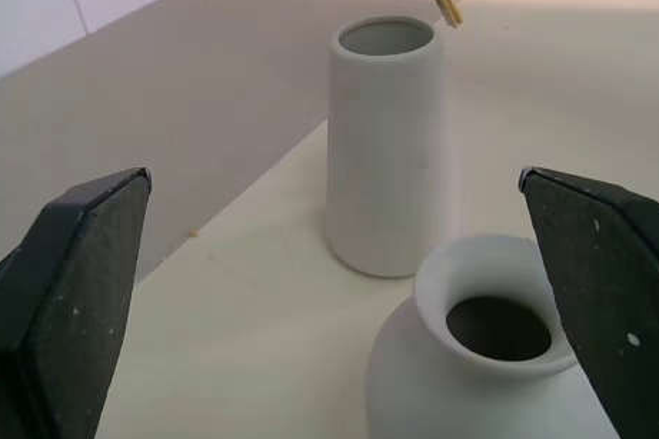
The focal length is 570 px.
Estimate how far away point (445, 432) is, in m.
0.148
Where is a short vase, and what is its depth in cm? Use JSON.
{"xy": [493, 375], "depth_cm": 13.7}
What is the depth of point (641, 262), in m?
0.069
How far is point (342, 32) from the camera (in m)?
0.288
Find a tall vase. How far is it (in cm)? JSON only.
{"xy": [385, 146], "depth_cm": 28.1}
